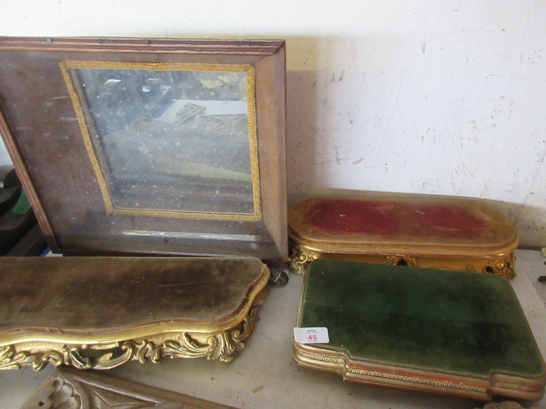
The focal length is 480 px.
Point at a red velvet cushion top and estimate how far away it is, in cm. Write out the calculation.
Position in the image: (393, 219)
Edge pixels: (309, 213), (486, 223)
Apparent span = √((486 − 309)² + (223 − 213)²) = 177 px
Actual span ≈ 31.7 cm
Depth = focal length × actual span ÷ apparent span = 480 × 31.7 ÷ 177 = 86.0 cm
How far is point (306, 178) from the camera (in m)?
0.92
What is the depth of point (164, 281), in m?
0.76
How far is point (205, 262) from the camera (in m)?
0.79
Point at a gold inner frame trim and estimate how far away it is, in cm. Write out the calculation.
Position in the image: (170, 67)
Edge pixels: (60, 70), (259, 180)
Apparent span = √((259 − 60)² + (180 − 70)²) = 227 px
Actual span ≈ 36.2 cm
Depth = focal length × actual span ÷ apparent span = 480 × 36.2 ÷ 227 = 76.5 cm
